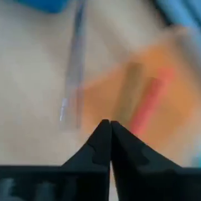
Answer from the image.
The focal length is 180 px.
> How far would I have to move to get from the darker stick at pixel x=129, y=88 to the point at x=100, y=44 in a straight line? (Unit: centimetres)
Roughly 10 centimetres in a straight line.
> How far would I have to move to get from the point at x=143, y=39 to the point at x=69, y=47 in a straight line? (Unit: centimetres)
Roughly 16 centimetres in a straight line.
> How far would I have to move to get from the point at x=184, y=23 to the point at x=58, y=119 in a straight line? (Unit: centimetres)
Roughly 33 centimetres in a straight line.
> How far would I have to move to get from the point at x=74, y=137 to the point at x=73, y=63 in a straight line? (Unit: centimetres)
Roughly 13 centimetres in a straight line.
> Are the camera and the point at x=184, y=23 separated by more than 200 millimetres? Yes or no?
Yes
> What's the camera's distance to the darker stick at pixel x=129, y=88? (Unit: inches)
Roughly 13 inches from the viewpoint.
